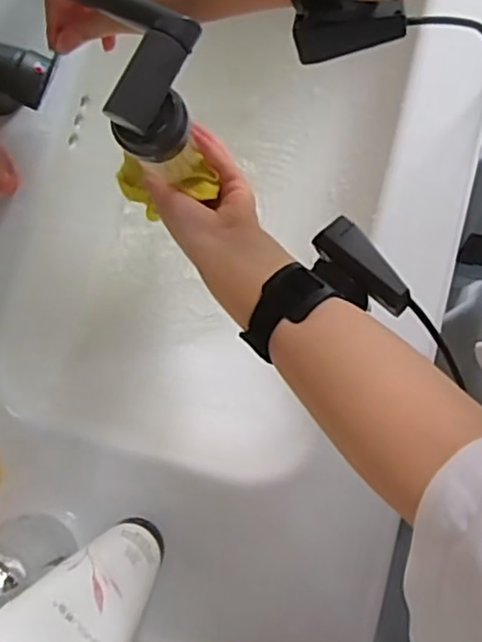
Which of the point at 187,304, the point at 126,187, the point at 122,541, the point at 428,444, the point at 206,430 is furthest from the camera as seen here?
the point at 187,304

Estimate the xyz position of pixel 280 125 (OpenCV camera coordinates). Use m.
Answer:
(0.042, -0.209, 0.669)

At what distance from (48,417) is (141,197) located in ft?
0.66

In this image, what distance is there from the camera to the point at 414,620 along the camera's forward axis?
1.007ft

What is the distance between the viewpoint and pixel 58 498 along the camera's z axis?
1.824 feet

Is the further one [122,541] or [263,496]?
[263,496]

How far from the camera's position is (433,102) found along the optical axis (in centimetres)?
53.0

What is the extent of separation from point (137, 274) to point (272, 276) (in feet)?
0.97

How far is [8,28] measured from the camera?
57.7 centimetres

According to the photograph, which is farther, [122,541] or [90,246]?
[90,246]

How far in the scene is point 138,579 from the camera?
1.475ft

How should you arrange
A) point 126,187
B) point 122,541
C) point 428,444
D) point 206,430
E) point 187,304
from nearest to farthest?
1. point 428,444
2. point 122,541
3. point 126,187
4. point 206,430
5. point 187,304

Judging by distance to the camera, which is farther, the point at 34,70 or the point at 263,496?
the point at 263,496

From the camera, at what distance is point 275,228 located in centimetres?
65.6

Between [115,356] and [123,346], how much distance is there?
0.045 feet

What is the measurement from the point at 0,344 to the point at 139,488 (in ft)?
0.57

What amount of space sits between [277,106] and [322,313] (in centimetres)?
36.3

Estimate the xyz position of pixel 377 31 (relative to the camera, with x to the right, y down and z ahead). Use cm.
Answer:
(8.6, -18.3, 38.8)

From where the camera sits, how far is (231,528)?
0.54 metres

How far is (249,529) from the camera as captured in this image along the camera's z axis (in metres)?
0.54

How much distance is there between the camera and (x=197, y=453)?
0.58 m

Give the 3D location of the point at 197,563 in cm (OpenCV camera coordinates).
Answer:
(-3.4, 19.0, 53.9)

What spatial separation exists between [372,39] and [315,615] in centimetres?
42.0
